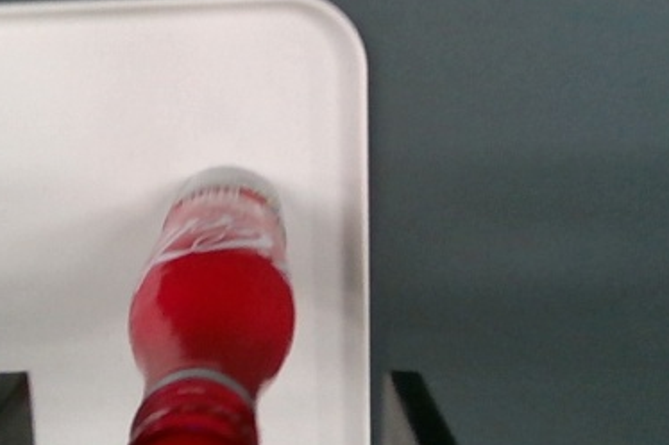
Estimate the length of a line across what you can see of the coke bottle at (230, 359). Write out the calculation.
Real size ≈ 4.1 cm
Endpoints: (135, 356), (283, 361)
Apparent size = √((283 - 135)² + (361 - 356)²) = 148 px
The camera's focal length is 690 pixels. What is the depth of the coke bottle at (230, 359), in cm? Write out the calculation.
Depth = focal length × real size / apparent size = 690 × 4.1 / 148 = 19.1 cm
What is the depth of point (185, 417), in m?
0.148
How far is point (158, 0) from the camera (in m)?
0.284
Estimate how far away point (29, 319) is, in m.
0.311
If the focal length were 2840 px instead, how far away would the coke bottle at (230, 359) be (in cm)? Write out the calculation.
Depth = focal length × real size / apparent size = 2840 × 4.1 / 148 = 78.7 cm
